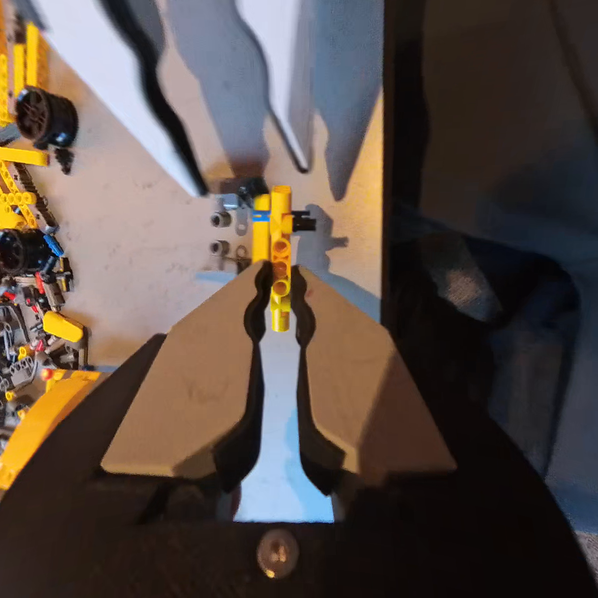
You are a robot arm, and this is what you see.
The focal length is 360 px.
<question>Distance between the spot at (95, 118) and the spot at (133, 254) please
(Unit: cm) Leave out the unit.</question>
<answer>8.6</answer>
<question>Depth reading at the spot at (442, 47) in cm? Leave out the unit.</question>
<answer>24.8</answer>
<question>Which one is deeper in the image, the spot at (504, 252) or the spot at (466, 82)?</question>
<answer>spot at (504, 252)</answer>
